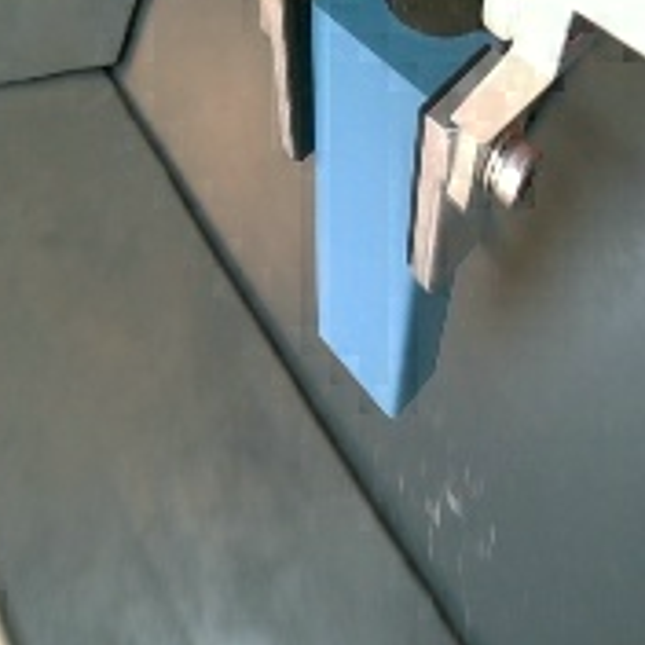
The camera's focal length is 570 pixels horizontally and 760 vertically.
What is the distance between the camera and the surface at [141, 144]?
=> Approximately 45.2 cm.
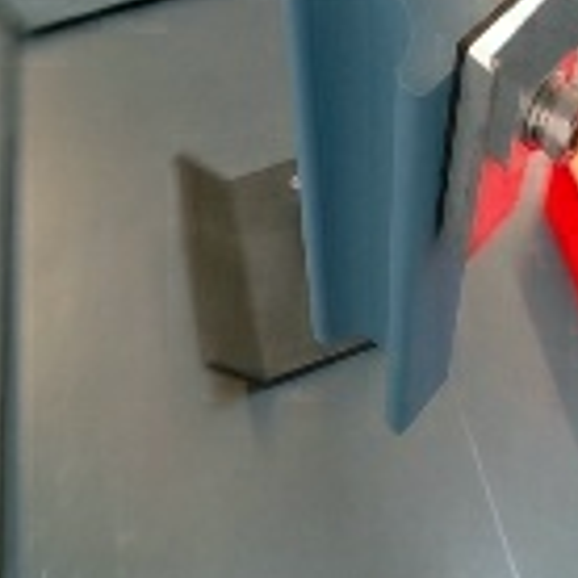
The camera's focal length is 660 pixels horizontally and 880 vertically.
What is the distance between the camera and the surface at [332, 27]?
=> Approximately 13.3 cm.
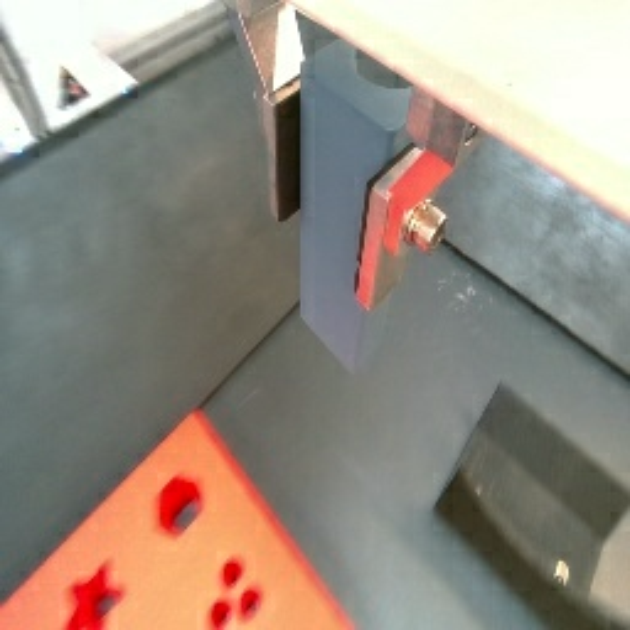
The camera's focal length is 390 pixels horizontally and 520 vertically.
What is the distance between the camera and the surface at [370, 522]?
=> Approximately 33.5 cm.
